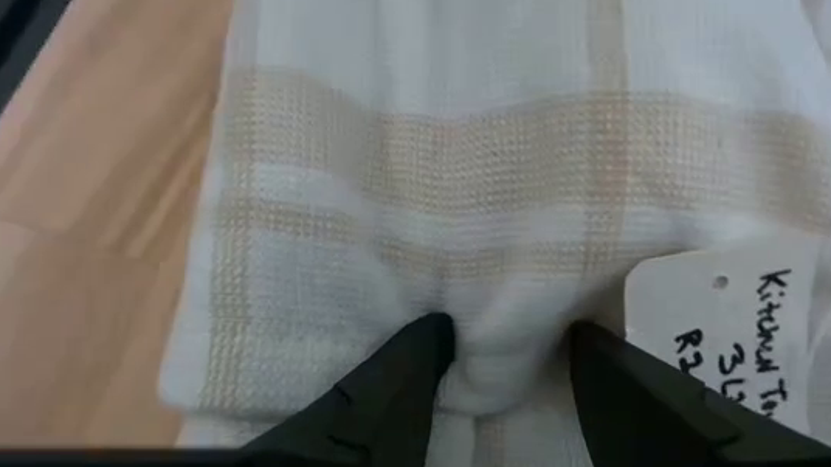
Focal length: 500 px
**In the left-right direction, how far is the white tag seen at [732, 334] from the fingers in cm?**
right by 4.6 cm

